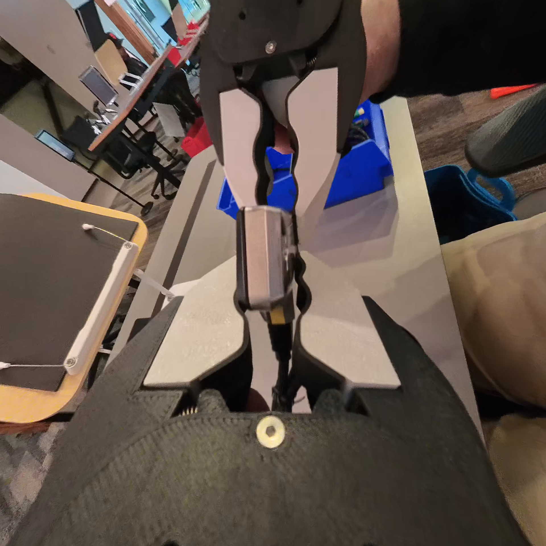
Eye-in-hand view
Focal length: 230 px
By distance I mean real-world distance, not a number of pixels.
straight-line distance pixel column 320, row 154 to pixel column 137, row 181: 5092 mm
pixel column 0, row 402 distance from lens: 294 mm
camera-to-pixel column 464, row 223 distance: 820 mm
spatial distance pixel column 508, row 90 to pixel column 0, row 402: 1917 mm
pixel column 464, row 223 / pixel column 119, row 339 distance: 1179 mm
